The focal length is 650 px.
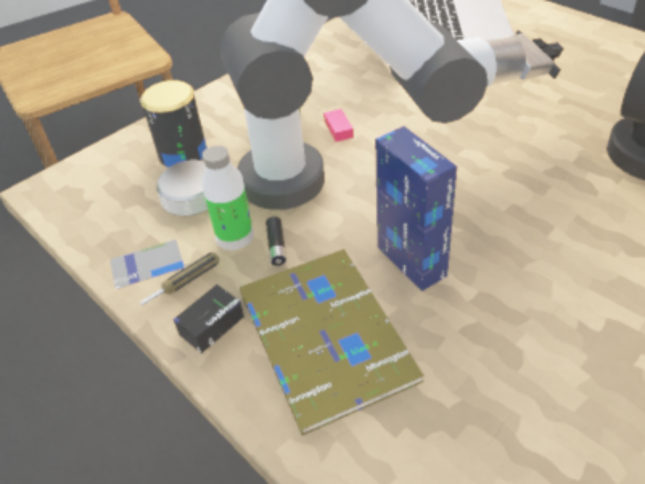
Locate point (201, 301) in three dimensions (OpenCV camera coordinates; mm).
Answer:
(-136, 66, 739)

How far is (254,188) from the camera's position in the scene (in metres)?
0.862

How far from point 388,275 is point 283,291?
12.8 centimetres

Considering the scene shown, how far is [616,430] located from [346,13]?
1.689 feet

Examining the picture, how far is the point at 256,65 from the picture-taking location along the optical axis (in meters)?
0.721

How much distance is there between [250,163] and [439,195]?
1.077 ft

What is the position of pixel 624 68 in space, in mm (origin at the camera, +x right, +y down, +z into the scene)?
(512, -294, 1062)

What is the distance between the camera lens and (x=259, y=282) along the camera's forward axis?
0.778 meters

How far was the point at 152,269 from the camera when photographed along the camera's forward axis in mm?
820

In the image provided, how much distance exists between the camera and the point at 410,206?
0.692 metres

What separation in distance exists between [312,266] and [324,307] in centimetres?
6.6

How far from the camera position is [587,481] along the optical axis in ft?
1.968

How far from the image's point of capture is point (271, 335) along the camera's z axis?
724 millimetres

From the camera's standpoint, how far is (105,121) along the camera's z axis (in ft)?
8.027

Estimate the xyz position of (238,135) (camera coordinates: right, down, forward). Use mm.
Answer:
(-131, -166, 1004)

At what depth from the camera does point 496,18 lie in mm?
1186
